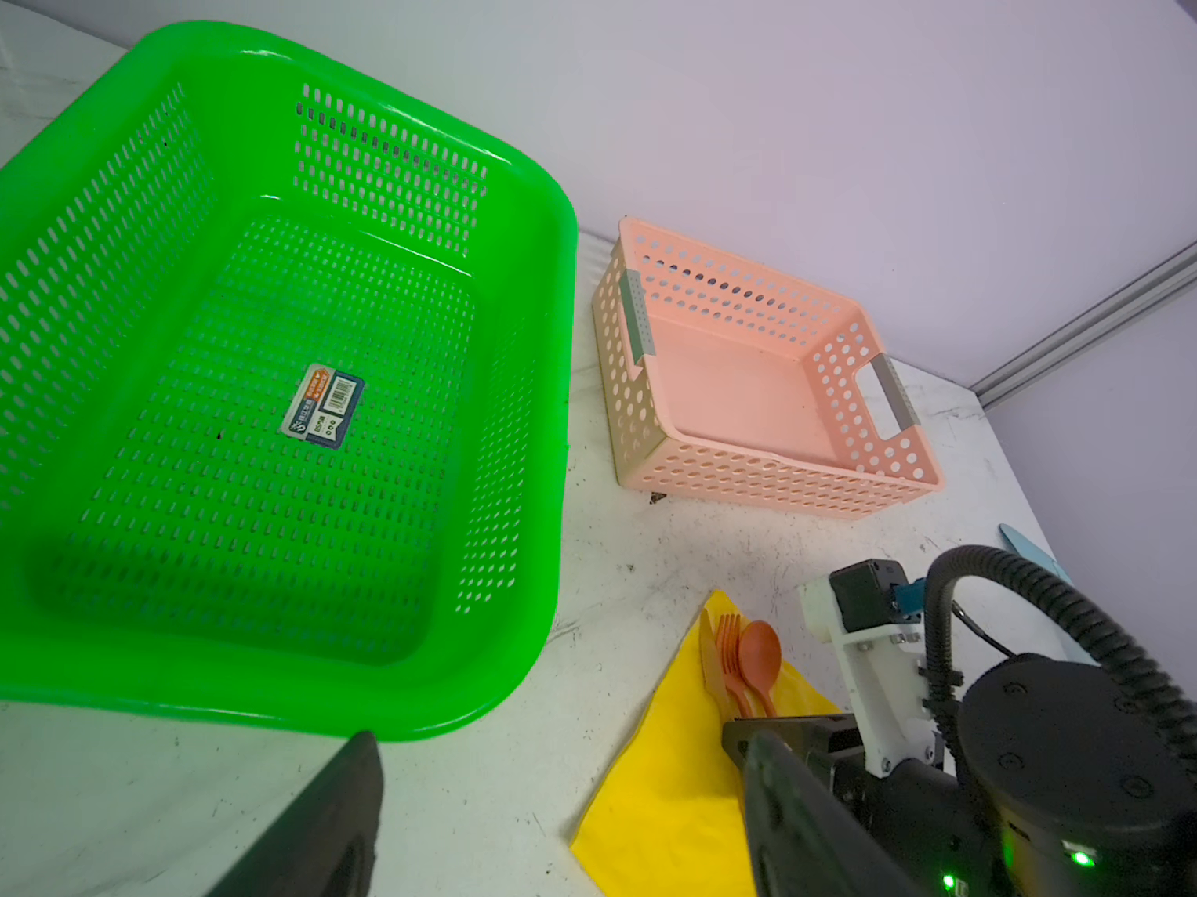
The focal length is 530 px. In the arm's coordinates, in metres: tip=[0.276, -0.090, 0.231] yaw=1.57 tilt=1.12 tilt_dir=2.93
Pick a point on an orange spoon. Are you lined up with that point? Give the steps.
Orange spoon: pixel (758, 657)
Going straight down, the gripper lands at: (386, 830)
Offset right in the picture ≈ 0.236 m
Offset up in the picture ≈ 0.097 m
Picture right, in the arm's axes = (cos(yaw), sin(yaw)) = (cos(1.57), sin(1.57)) = (0.001, 1.000)
Picture up, in the arm's axes = (-sin(yaw), cos(yaw)) = (-1.000, 0.001)
Move = offset right × picture right + offset up × picture up = 0.236 × (0.001, 1.000) + 0.097 × (-1.000, 0.001) = (-0.097, 0.236) m
New position = tip + move = (0.276, -0.090) + (-0.097, 0.236) = (0.179, 0.146) m
Length of the move = √((-0.097)² + 0.236²) = 0.255 m
Lined up (within 0.02 m)? 0.255 ≥ 0.02, so no
